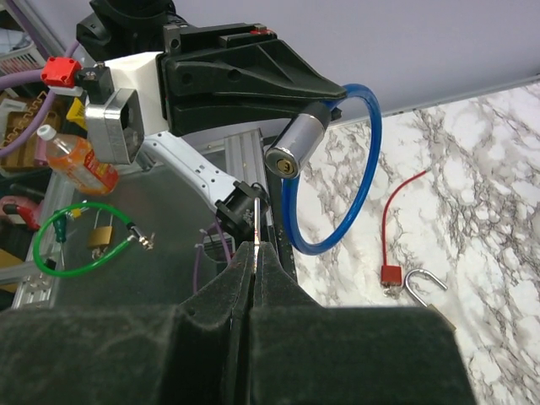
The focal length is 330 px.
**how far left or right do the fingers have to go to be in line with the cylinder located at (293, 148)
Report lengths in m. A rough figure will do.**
0.02 meters right.

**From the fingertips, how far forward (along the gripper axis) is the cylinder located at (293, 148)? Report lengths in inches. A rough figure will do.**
3 inches.

